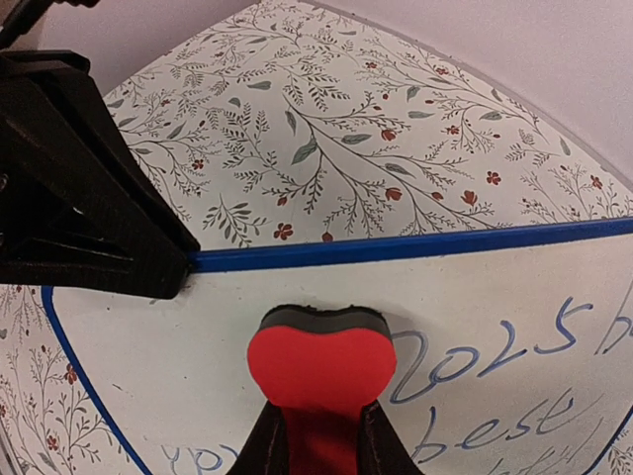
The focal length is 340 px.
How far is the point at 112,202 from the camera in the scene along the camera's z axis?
0.250ft

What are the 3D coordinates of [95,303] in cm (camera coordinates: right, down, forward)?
(-8.0, 2.4, 10.1)

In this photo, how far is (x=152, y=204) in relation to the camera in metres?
0.091

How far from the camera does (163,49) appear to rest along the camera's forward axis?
1.606 feet

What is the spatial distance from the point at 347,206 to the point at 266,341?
229 mm

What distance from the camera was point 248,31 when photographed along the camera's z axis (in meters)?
0.457

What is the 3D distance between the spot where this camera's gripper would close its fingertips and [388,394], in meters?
0.029

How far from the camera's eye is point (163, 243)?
8.6 centimetres

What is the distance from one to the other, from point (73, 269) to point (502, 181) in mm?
344

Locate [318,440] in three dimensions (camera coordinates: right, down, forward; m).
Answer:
(0.000, 0.056, 0.081)

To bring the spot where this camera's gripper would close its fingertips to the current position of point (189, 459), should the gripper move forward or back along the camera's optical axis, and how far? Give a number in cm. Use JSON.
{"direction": "forward", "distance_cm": 3.8}

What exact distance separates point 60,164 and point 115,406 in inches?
4.46

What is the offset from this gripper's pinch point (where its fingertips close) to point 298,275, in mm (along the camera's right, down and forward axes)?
(-7, -41, 1)

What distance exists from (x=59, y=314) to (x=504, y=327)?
165 millimetres

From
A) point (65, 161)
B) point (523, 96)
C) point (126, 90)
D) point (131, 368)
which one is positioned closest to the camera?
point (65, 161)

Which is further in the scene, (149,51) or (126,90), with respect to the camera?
(149,51)

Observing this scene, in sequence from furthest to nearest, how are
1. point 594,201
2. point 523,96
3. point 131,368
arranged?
1. point 523,96
2. point 594,201
3. point 131,368

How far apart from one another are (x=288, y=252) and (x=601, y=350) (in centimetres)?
14.0

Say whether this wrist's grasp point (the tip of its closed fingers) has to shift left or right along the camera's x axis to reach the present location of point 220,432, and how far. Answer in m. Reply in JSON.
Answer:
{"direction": "left", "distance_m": 0.043}

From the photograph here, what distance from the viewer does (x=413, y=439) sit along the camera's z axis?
12.0 centimetres

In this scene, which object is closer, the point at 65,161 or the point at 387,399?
the point at 65,161

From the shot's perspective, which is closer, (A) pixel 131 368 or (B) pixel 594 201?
(A) pixel 131 368

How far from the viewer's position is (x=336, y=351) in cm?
8.0

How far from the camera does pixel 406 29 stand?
0.444 metres

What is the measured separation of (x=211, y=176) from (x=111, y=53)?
0.348 meters

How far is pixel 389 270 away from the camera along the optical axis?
0.305 feet

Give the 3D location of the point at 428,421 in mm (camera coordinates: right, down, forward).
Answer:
(44, 73, 116)
